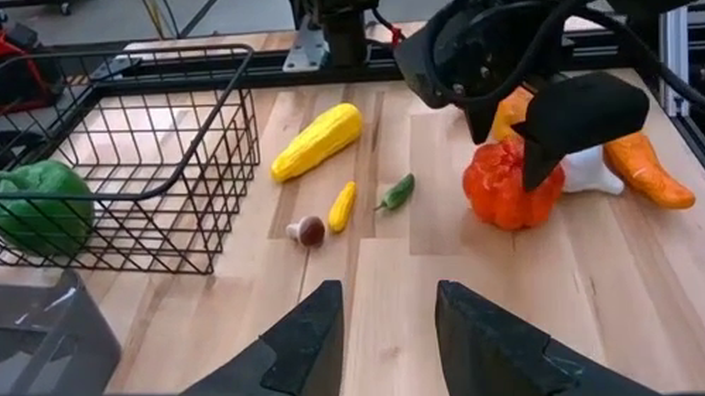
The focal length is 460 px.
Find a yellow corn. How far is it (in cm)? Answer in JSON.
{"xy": [334, 130], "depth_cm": 48.7}
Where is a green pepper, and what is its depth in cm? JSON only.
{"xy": [44, 226], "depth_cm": 39.9}
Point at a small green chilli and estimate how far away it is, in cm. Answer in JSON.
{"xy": [399, 193], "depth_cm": 43.1}
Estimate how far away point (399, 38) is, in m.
0.640
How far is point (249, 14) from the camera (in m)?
3.018
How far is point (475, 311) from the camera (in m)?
0.087
